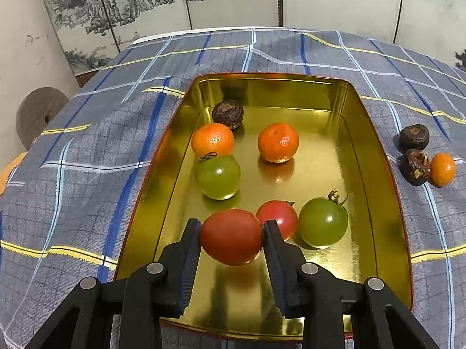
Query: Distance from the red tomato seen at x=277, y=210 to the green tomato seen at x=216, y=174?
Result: ~5.4 centimeters
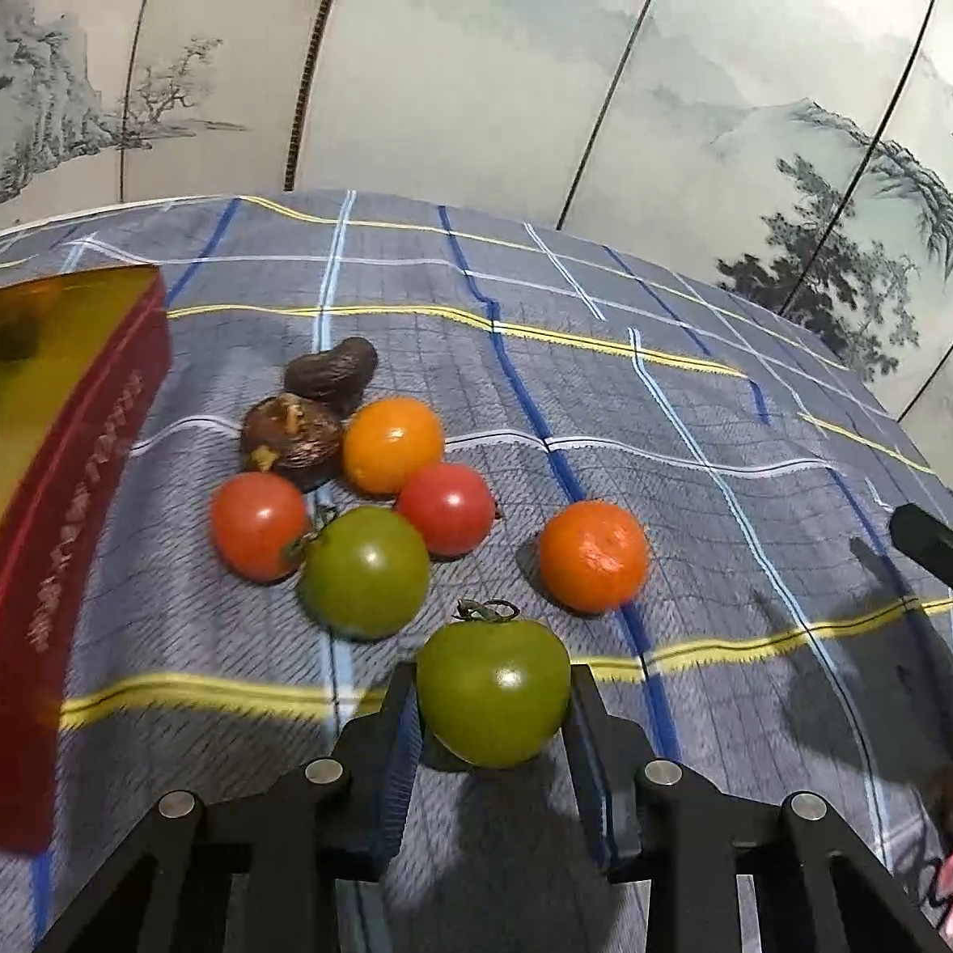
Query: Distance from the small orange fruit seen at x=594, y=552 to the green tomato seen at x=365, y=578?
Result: ~7.2 centimeters
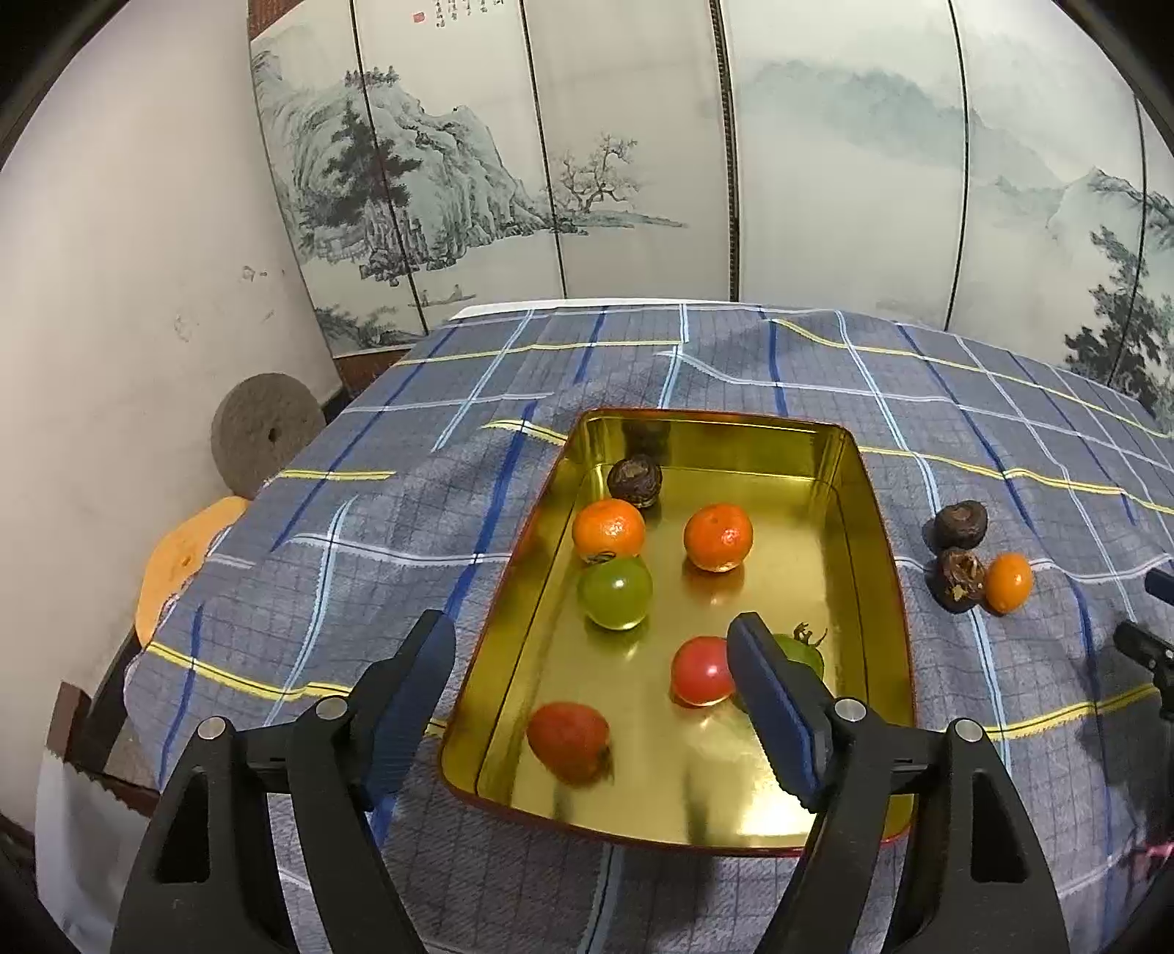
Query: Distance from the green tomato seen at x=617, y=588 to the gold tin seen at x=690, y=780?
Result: ~9.6 centimeters
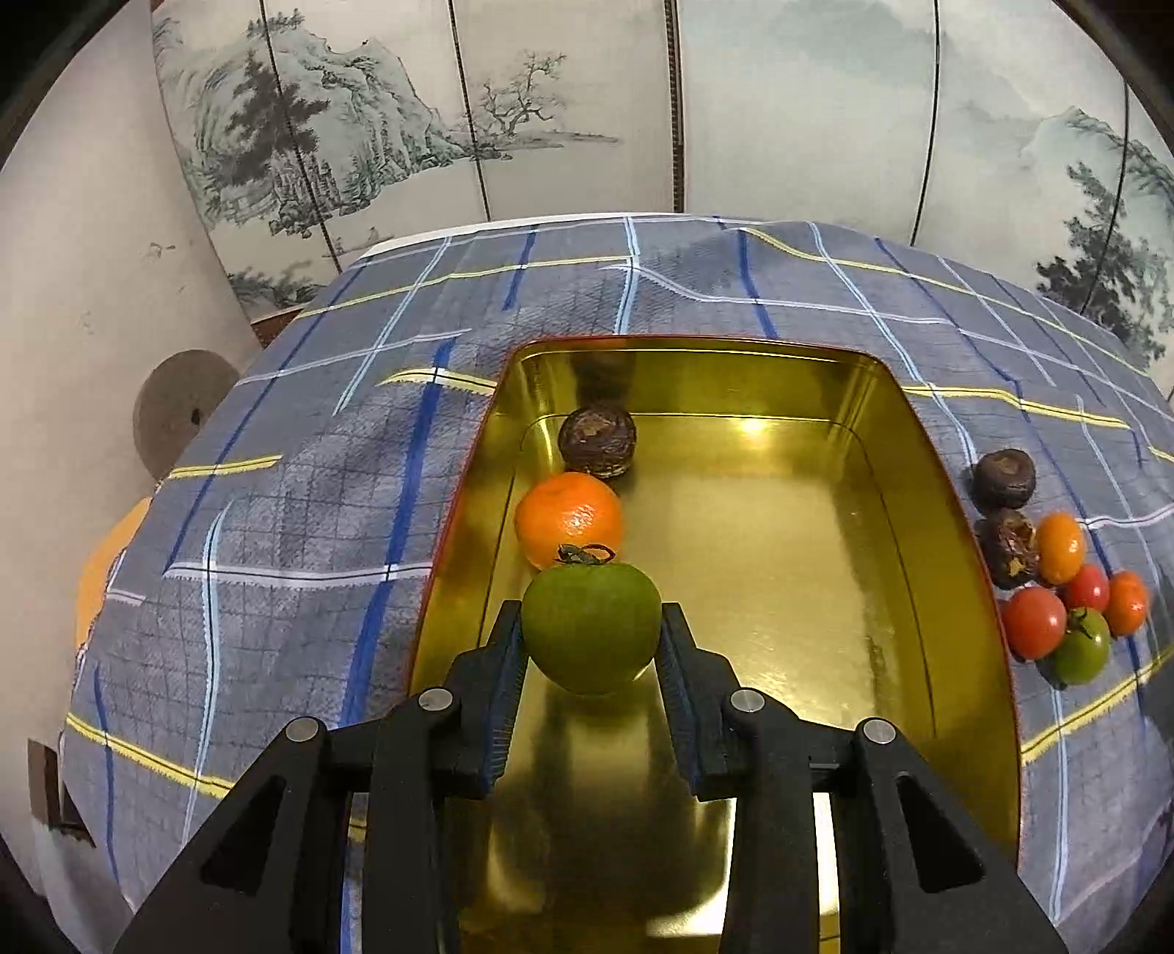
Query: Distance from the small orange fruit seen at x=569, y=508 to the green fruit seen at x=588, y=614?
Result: ~6.0 centimeters
